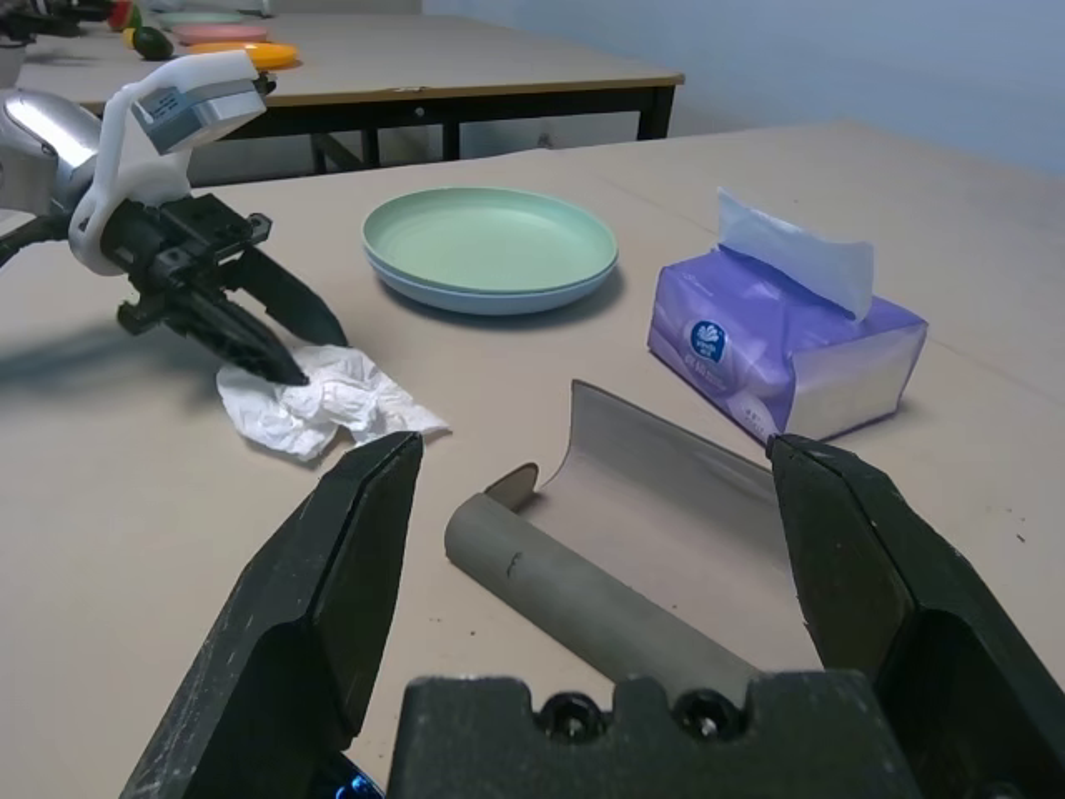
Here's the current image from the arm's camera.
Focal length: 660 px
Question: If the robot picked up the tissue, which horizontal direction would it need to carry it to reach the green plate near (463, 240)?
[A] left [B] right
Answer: A

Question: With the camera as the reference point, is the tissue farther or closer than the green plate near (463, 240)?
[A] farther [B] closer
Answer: B

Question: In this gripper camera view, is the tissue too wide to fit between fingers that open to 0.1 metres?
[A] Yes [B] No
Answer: A

